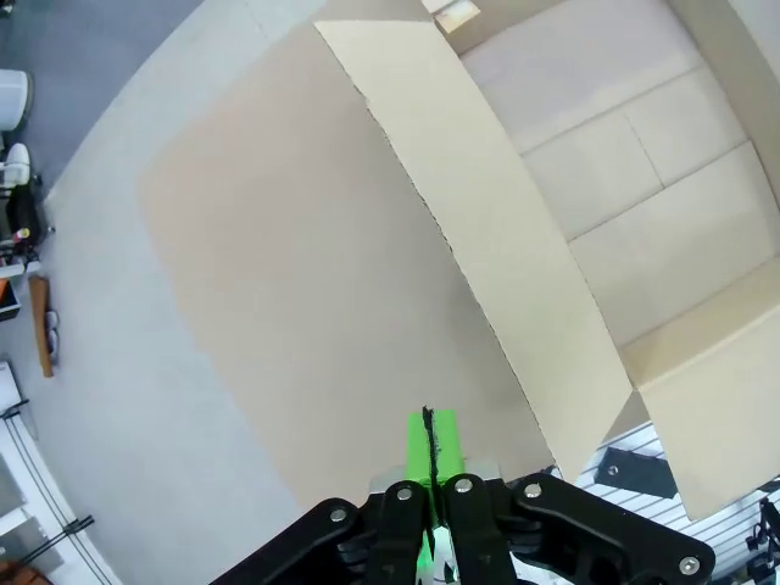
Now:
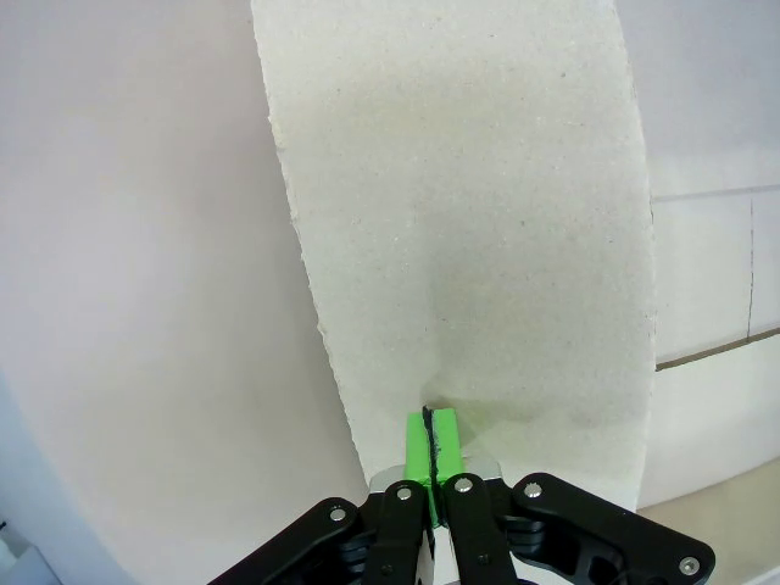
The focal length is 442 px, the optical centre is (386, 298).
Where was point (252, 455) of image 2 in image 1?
[404, 357]
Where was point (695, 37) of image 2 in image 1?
[551, 46]
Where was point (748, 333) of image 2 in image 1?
[663, 183]
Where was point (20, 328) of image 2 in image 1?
[234, 335]
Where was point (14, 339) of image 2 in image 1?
[228, 346]
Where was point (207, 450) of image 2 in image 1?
[376, 366]
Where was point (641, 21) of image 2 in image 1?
[521, 54]
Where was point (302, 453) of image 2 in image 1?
[433, 343]
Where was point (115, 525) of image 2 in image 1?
[310, 477]
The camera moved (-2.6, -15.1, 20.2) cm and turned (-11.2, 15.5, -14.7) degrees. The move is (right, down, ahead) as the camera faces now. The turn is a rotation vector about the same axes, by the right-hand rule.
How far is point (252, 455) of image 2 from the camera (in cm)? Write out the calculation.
In image 1: (404, 357)
Lens distortion: too large to triangulate
Depth by eye ~ 28.2 cm
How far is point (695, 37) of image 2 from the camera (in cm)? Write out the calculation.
In image 1: (551, 46)
Lens distortion: too large to triangulate
Depth by eye ~ 16.0 cm
